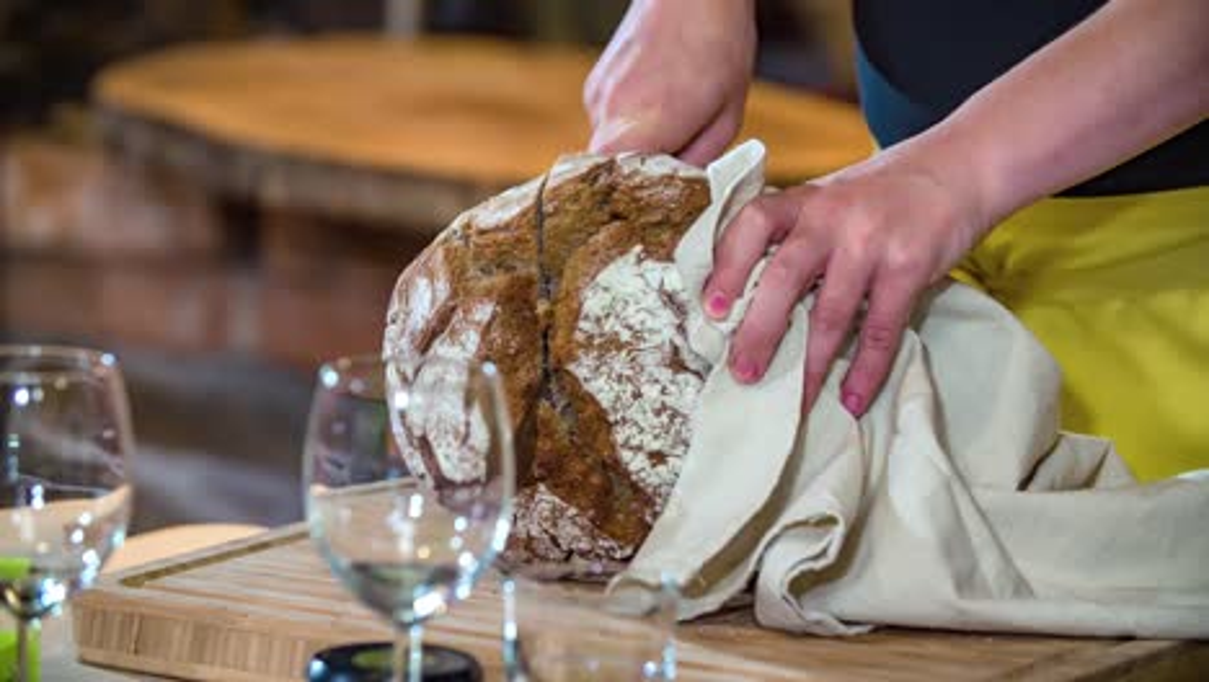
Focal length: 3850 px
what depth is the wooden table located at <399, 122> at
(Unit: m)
4.03 m

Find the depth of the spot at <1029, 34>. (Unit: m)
2.03 m

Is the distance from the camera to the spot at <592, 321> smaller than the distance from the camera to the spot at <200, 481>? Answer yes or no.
yes

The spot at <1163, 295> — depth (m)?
1.98 m

